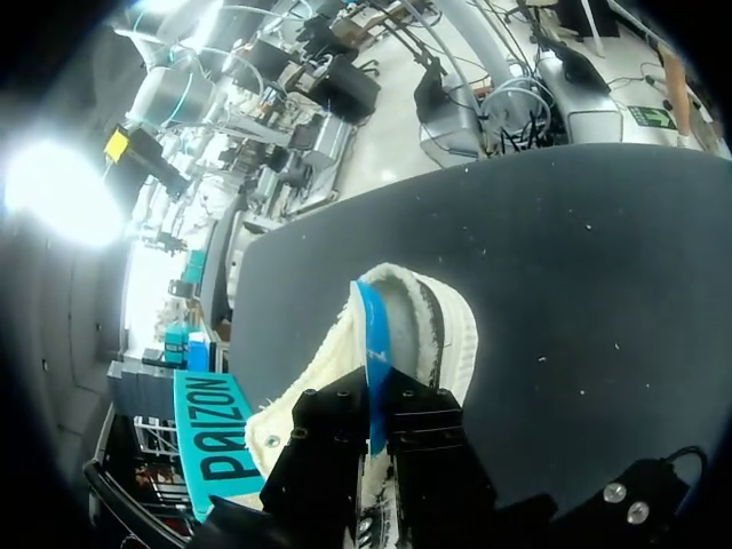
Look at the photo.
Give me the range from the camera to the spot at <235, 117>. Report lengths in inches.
49.4 in.

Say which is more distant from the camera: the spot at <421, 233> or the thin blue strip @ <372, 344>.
The spot at <421, 233>.

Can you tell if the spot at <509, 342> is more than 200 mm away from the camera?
No.

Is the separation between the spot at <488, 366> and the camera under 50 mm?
No.

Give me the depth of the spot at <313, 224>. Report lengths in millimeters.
307 mm.

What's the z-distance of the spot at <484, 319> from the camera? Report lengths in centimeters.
13.4 cm.

